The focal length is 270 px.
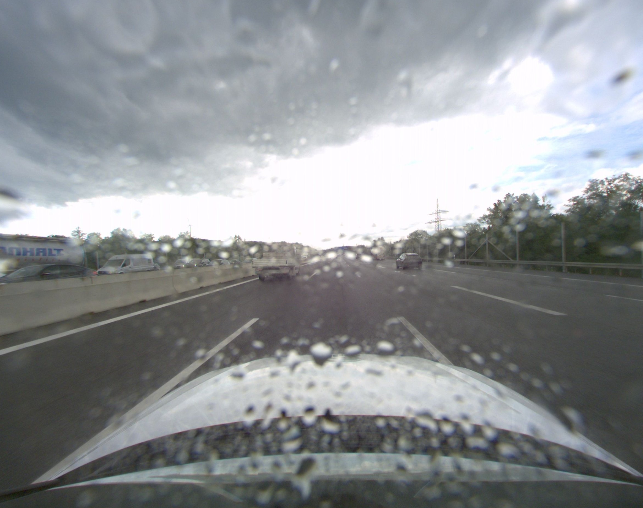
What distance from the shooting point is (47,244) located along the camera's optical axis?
20811 mm

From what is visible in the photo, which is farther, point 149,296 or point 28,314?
point 149,296

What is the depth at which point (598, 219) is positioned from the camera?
122 ft

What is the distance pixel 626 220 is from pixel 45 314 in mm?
57024

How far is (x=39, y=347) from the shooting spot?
517 centimetres

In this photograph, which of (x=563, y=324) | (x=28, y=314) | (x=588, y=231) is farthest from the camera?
(x=588, y=231)

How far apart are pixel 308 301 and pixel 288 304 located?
886mm

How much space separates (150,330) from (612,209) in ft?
179

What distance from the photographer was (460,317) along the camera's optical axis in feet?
20.2

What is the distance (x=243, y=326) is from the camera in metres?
5.87

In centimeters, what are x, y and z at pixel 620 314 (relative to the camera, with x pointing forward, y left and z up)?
(604, -718, -143)

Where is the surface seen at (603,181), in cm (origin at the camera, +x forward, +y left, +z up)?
(3916, -4378, 1111)

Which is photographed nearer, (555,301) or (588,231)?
(555,301)

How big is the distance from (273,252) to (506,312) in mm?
12776

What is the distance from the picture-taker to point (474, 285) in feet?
41.8

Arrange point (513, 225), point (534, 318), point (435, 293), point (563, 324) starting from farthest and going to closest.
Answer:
point (513, 225) → point (435, 293) → point (534, 318) → point (563, 324)

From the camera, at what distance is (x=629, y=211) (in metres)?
35.1

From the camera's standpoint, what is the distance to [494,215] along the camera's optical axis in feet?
212

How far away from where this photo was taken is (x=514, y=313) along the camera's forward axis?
254 inches

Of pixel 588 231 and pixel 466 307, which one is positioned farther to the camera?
pixel 588 231

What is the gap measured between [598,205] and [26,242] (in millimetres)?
63221

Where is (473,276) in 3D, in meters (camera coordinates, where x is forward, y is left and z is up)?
(17.03, -10.02, -1.49)

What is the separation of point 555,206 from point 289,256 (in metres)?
83.4
